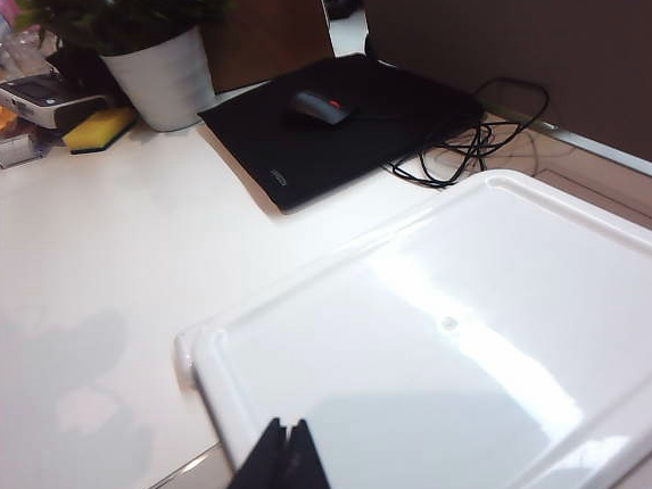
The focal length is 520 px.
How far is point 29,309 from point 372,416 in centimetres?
49.4

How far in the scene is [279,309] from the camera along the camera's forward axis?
210 mm

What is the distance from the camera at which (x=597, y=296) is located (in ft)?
0.577

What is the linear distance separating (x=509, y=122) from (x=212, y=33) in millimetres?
514

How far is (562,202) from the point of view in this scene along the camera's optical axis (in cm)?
22.0

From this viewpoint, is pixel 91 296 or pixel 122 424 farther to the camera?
pixel 91 296

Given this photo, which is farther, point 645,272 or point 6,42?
point 6,42

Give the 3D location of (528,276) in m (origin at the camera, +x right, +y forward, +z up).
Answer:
(0.075, 0.191, -0.012)

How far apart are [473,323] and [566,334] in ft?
0.096

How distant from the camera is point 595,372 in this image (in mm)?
153

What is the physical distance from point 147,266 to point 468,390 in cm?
45.4

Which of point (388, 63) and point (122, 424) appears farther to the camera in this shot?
point (388, 63)

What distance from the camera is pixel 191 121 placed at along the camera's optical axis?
848mm

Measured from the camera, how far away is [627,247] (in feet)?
0.626

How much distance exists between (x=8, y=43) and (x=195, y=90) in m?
0.551

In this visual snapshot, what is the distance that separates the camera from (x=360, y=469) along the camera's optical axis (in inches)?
5.87

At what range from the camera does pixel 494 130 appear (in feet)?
1.931

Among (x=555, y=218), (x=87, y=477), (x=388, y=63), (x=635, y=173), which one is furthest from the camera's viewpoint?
(x=388, y=63)

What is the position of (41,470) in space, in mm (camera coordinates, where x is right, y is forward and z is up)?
(-202, 376, -161)

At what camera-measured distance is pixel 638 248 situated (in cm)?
18.9

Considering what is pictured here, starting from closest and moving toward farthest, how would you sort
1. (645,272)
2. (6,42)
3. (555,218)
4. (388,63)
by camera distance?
1. (645,272)
2. (555,218)
3. (388,63)
4. (6,42)

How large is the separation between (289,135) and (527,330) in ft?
1.747

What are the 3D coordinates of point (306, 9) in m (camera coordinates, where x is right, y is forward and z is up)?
(-0.032, 0.863, 0.392)
